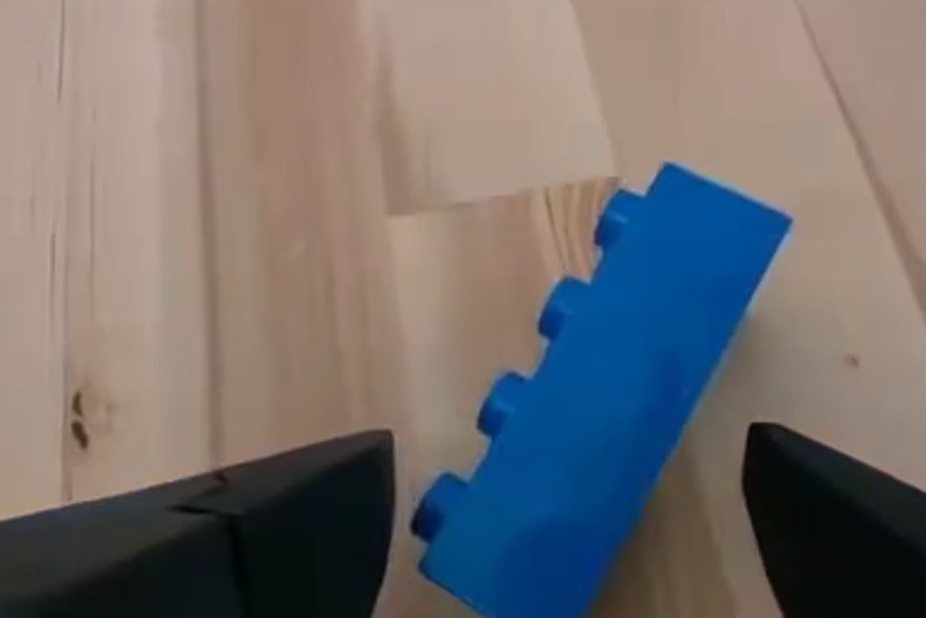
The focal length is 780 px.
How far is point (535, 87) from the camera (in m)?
0.148
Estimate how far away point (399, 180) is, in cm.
14.3
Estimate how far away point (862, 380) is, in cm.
12.3
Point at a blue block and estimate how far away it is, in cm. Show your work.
Location: (521, 526)
Edges: (476, 609), (705, 179)
Apparent size = √((705 - 476)² + (609 - 179)²) = 487 px
Actual size ≈ 6.6 cm
Depth = focal length · actual size / apparent size = 780 · 6.6 / 487 = 10.6 cm
